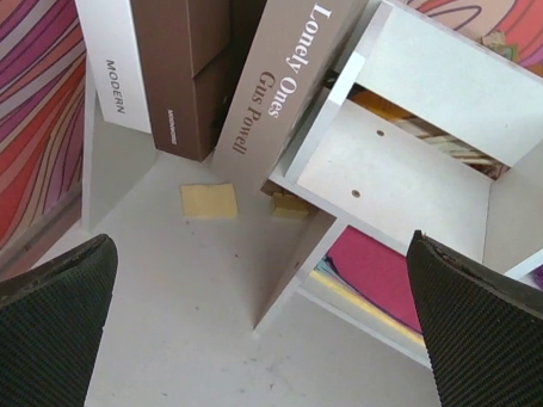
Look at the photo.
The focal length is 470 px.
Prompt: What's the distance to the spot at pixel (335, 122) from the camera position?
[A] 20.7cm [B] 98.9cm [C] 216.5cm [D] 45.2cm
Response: D

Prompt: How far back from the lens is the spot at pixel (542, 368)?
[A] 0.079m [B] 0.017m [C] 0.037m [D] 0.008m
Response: A

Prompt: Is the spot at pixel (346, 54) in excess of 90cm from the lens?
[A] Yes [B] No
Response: B

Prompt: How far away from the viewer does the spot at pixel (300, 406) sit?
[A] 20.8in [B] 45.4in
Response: A

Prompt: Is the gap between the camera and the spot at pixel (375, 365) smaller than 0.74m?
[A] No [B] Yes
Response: B

